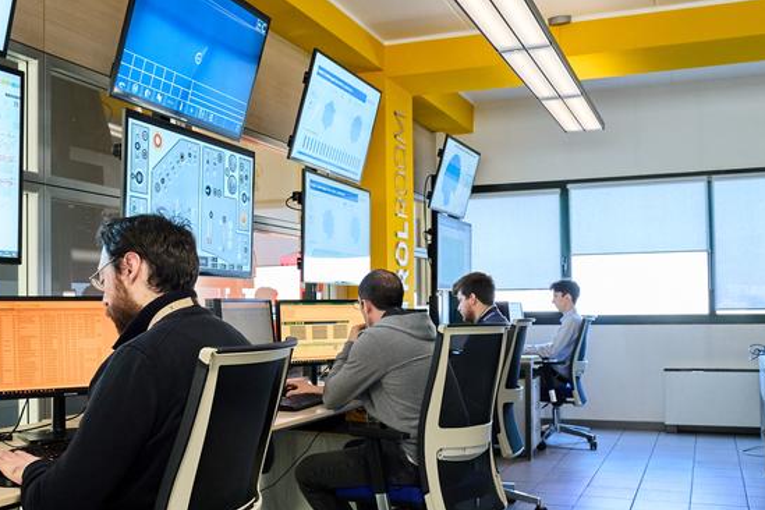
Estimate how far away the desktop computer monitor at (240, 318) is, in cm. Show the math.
Endpoints: (207, 307), (273, 308)
Real size ≈ 28.6 cm
Apparent size = √((273 − 207)² + (308 − 307)²) = 66 px
Focal length ≈ 870 px
Distance from the camera = focal length × real size / apparent size = 870 × 28.6 / 66 = 377.0 cm
